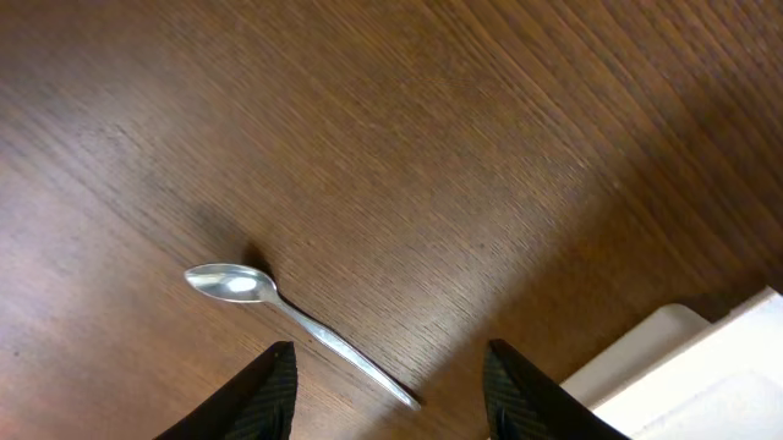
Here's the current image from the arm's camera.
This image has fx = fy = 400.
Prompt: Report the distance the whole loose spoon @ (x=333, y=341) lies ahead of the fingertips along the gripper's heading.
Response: Roughly 88 millimetres

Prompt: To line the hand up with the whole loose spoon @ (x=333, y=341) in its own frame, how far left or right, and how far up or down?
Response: Left by 31 millimetres and down by 75 millimetres

